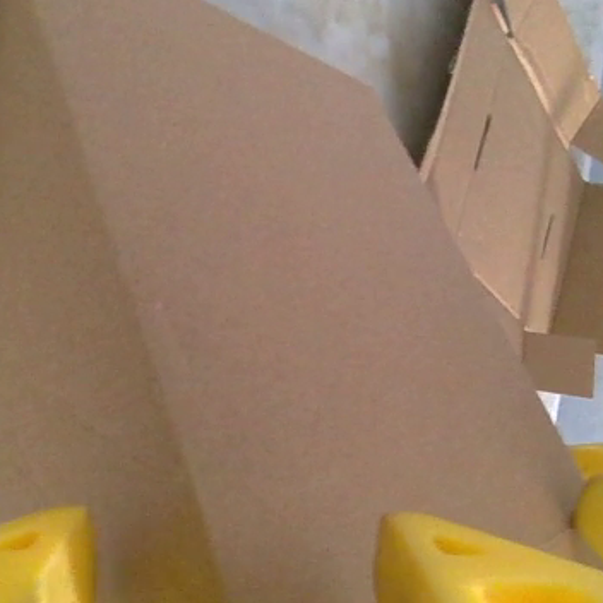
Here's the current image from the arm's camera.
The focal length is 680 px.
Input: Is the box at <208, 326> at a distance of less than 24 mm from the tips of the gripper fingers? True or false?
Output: False
